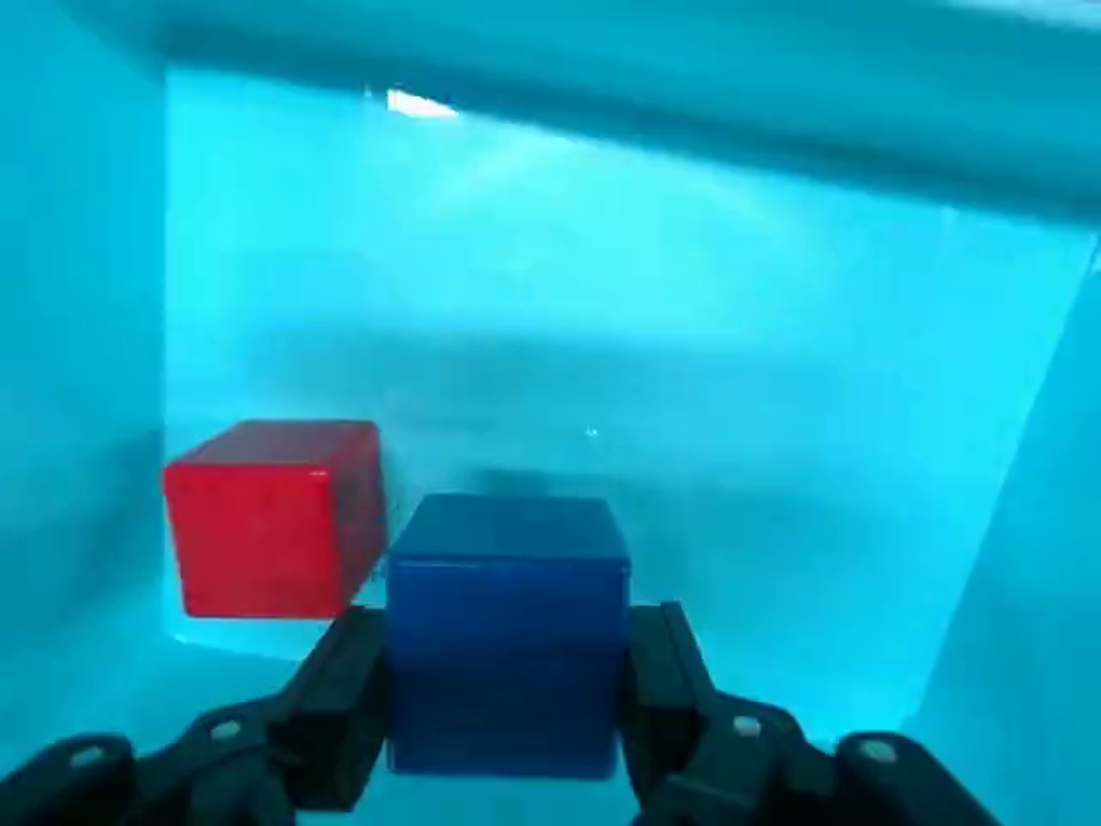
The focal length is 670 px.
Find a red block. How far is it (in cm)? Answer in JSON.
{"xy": [279, 518], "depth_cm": 18.6}
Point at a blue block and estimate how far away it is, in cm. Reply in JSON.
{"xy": [506, 637], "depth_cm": 12.0}
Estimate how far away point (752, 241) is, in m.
0.21
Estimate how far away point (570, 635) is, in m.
0.12
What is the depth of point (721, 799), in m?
0.08
